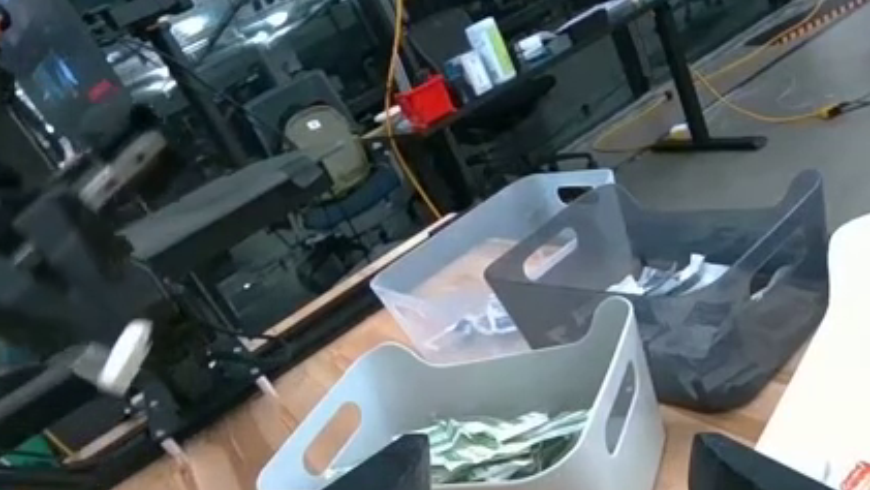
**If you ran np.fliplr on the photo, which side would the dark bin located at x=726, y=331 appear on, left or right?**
Left

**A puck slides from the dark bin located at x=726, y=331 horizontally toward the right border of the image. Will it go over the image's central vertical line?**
No

